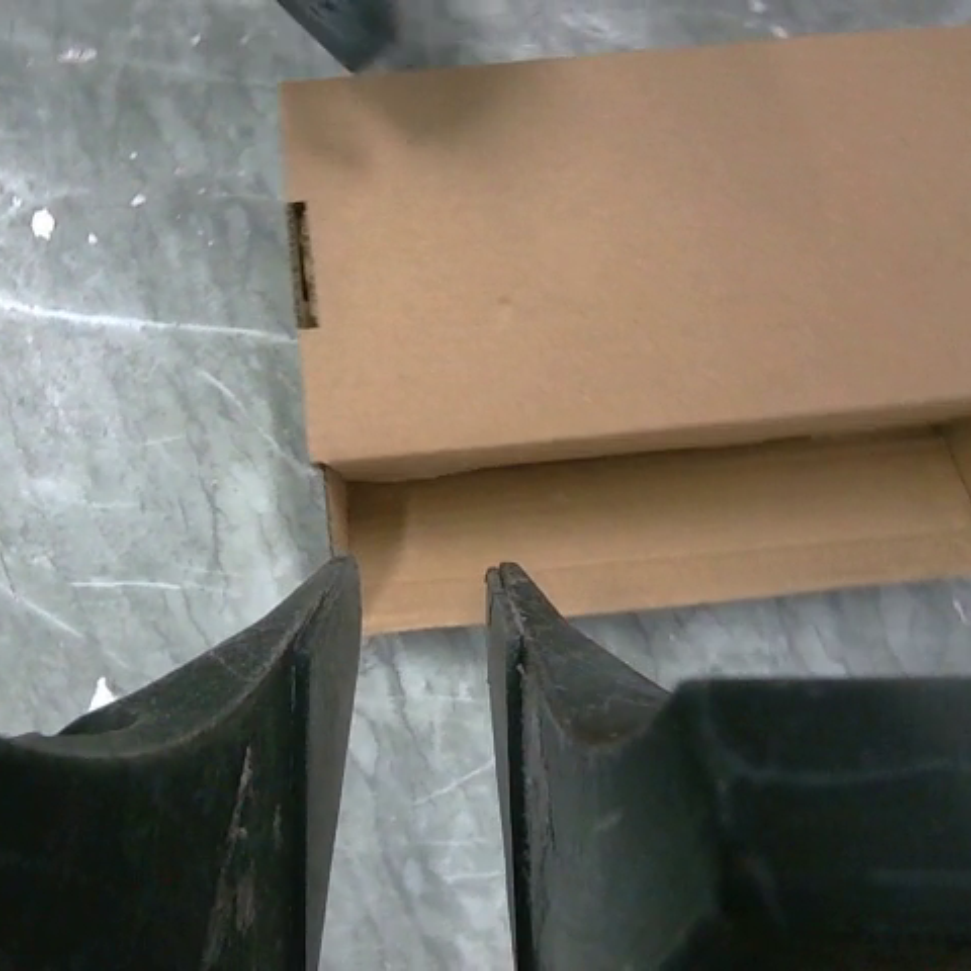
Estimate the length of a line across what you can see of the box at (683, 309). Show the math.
Physical span ≈ 13.6 cm
Edges: (661, 53), (709, 601)
Apparent span = sqrt((709 - 661)^2 + (601 - 53)^2) = 550 px
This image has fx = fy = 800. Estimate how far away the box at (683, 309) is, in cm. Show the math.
Distance from the camera = focal length * physical span / apparent span = 800 * 13.6 / 550 = 19.8 cm
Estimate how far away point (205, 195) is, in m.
0.235
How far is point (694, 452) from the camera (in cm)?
22.2
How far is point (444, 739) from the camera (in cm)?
22.7
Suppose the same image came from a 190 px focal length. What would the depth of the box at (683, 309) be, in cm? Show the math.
Distance from the camera = focal length * physical span / apparent span = 190 * 13.6 / 550 = 4.7 cm
